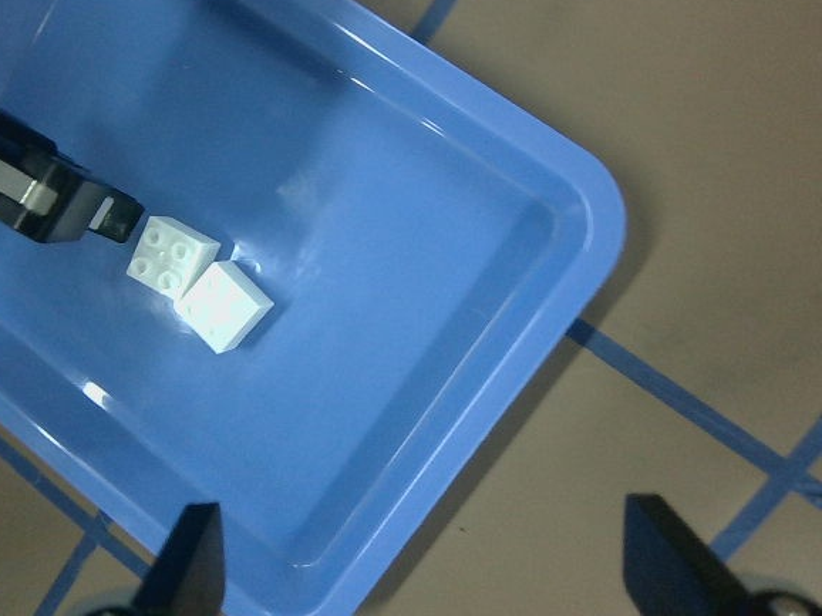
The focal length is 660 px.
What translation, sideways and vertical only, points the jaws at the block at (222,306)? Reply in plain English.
Pointing the fingers straight at the block at (222,306) calls for a shift of 82 mm left and 29 mm up.
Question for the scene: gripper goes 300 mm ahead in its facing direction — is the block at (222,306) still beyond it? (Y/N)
N
